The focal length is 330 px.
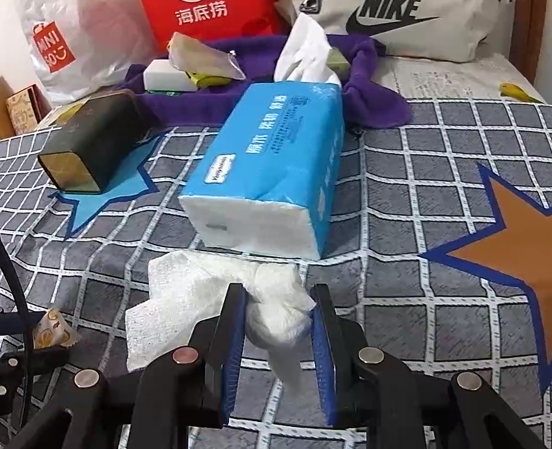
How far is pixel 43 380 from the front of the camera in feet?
0.594

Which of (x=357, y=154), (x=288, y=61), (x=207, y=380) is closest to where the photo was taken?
(x=207, y=380)

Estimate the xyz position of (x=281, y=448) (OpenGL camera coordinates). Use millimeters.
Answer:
(2, -114, -136)

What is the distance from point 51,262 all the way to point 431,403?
0.320 meters

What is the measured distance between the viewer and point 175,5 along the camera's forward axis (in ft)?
1.450

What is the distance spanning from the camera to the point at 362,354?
0.078 m

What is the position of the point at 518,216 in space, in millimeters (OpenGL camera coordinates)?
(196, 4, -209)

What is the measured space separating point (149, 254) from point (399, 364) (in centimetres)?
21.5

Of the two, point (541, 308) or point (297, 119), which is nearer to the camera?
point (541, 308)

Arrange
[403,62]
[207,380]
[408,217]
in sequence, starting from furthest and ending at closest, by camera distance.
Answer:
[403,62], [408,217], [207,380]

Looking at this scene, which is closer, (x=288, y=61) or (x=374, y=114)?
(x=374, y=114)

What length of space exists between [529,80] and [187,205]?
0.724 meters

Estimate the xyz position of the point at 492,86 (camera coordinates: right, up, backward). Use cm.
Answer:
(30.0, 18.8, -34.7)

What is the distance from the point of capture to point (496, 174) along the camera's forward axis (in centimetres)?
24.4

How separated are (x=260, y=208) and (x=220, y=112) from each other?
0.629ft

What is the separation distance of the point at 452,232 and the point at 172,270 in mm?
190

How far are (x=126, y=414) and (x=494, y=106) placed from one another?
389 millimetres

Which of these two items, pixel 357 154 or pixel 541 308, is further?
pixel 357 154

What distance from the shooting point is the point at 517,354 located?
14.2 centimetres

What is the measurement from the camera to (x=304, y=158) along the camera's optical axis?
0.205 m

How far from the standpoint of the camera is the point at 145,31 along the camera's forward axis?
514 millimetres

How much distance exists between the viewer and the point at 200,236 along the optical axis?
236mm

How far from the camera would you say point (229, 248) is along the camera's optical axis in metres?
0.236
